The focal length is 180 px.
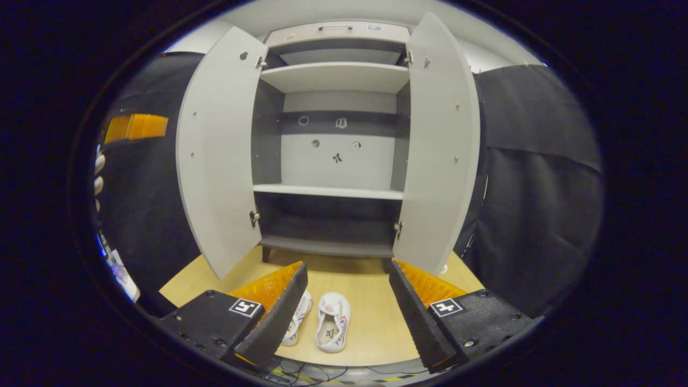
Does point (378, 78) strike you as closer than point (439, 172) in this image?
No

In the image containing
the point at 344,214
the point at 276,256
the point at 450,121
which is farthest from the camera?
the point at 344,214

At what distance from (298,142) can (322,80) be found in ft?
1.07

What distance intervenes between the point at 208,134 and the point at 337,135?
52.6 cm

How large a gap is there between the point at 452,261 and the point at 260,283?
0.79 metres

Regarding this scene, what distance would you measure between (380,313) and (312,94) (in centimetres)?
95.6

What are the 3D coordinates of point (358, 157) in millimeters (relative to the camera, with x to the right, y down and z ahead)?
(57, -195, 715)

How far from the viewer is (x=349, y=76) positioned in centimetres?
44.5

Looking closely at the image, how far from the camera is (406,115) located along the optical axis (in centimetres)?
49.1

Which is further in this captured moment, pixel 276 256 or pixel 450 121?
pixel 276 256

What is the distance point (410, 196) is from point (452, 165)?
196mm

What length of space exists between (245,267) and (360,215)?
1.822 ft

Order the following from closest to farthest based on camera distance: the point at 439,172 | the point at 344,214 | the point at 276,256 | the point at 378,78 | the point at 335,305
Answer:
the point at 439,172
the point at 335,305
the point at 378,78
the point at 276,256
the point at 344,214

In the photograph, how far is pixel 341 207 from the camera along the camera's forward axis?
30.61 inches

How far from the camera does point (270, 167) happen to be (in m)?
0.62

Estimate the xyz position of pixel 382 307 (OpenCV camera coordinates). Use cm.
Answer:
(11.1, 36.4, 39.6)

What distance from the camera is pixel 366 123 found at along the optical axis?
2.174 feet

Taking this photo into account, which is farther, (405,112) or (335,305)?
(405,112)

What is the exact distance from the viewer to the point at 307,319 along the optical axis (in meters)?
0.35

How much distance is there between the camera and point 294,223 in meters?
0.67

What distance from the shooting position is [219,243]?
321mm

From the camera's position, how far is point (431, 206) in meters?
0.31

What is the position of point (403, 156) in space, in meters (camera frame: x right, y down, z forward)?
(0.202, -0.160, 0.547)
